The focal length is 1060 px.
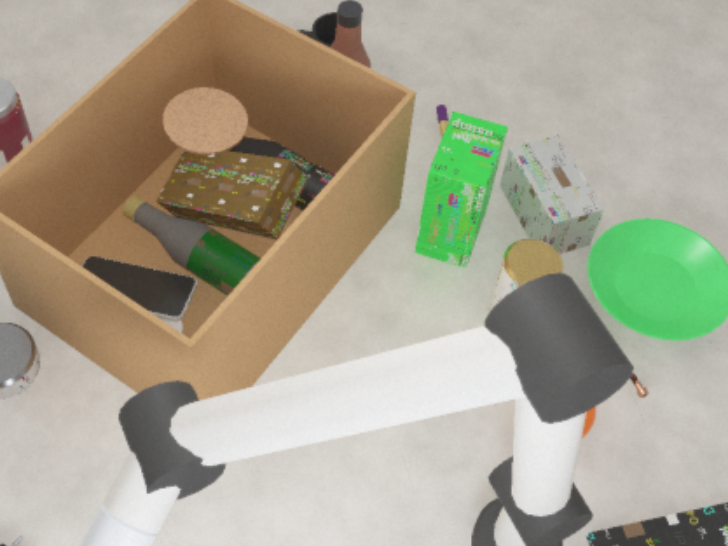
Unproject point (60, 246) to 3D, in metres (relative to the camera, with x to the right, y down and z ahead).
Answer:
(-0.371, -0.032, 1.270)

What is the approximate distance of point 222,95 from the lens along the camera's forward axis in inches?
50.23

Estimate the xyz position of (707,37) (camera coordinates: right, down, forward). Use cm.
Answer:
(49.7, -34.3, 156.7)

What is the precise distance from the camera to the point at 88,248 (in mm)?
1307

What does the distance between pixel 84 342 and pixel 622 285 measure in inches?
25.53

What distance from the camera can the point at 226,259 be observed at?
124.0 centimetres

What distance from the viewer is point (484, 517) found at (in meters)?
1.12

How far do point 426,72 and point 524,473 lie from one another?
0.75 m

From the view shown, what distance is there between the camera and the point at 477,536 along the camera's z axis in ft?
3.65

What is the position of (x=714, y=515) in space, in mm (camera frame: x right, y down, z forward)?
(368, 255, 1165)

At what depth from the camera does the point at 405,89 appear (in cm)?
118.8

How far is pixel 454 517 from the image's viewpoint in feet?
3.79

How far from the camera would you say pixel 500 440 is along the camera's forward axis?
3.958 ft

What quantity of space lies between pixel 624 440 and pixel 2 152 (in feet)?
2.77

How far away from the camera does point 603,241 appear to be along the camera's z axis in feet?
4.37
